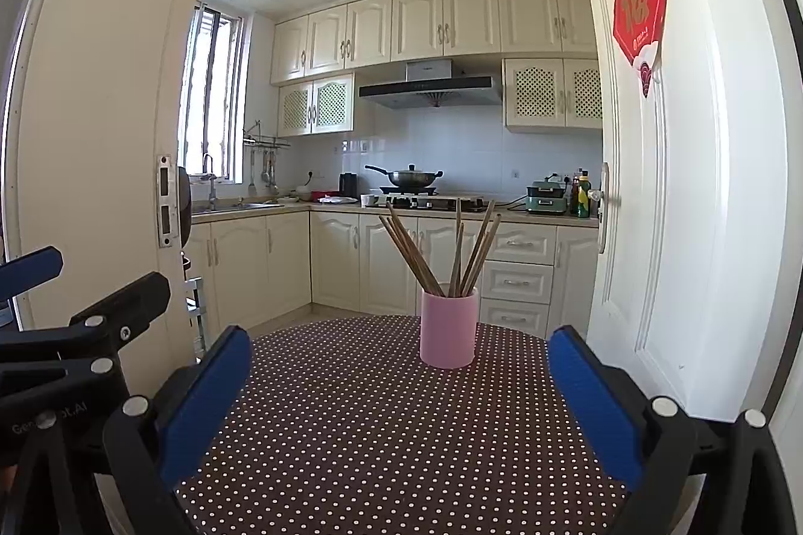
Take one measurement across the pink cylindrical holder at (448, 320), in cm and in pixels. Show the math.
Physical size ≈ 7.7 cm
Opposite edges: (420, 327), (476, 329)
Size in pixels = √((476 - 420)² + (329 - 327)²) = 56 px
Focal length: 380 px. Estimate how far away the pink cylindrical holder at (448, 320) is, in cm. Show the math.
Distance from the camera = focal length × physical size / size in pixels = 380 × 7.7 / 56 = 52.2 cm
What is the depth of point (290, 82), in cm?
273.0
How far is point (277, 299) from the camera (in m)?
2.240
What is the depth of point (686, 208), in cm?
43.7
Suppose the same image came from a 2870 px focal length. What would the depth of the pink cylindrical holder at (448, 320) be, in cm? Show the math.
Distance from the camera = focal length × physical size / size in pixels = 2870 × 7.7 / 56 = 394.6 cm
